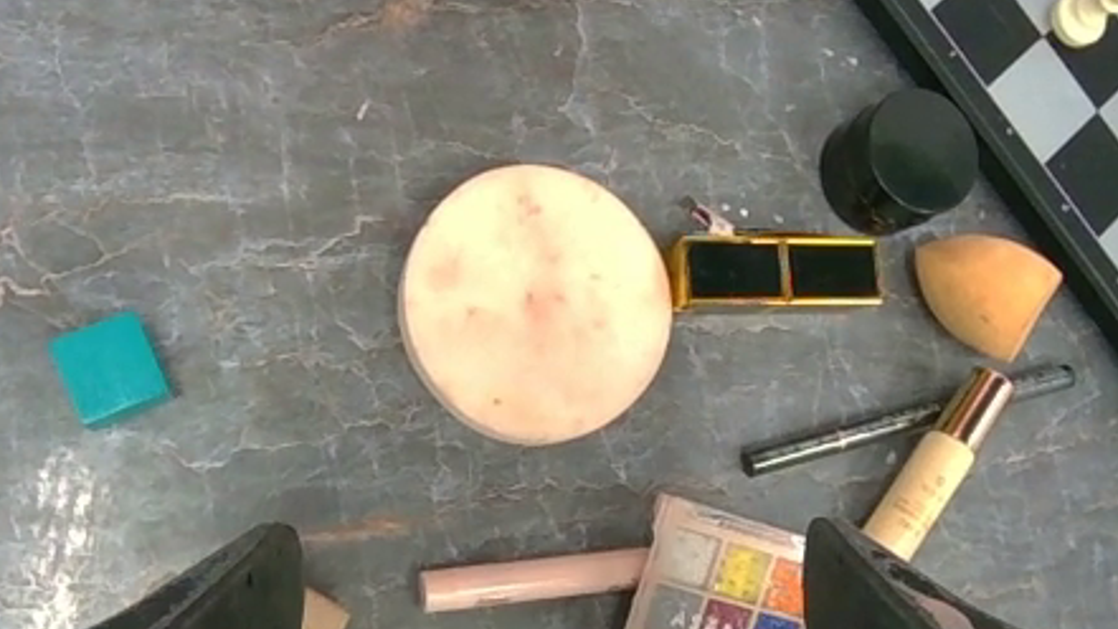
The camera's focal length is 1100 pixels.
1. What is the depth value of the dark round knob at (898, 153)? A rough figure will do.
~37 cm
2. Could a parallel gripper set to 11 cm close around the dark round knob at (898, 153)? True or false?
true
